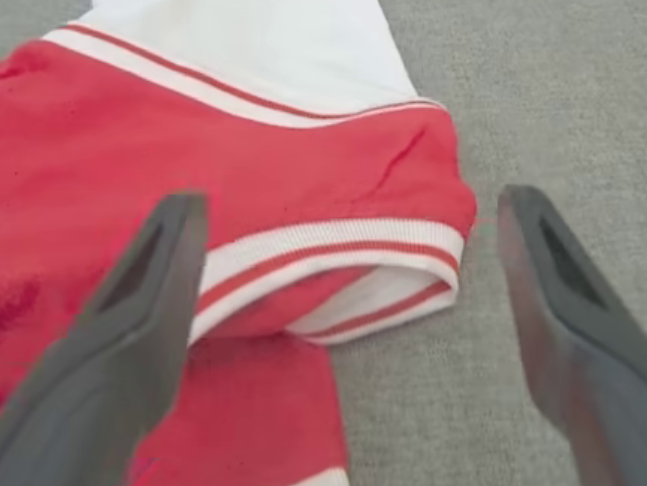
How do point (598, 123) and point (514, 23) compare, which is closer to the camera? point (598, 123)
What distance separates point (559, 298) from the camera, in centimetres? 8.8
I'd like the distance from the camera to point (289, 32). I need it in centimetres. 29.7
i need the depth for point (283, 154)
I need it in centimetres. 22.2
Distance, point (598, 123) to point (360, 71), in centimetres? 9.2
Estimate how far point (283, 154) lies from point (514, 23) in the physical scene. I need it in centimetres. 14.4
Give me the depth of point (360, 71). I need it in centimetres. 28.0
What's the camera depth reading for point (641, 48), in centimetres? 29.0
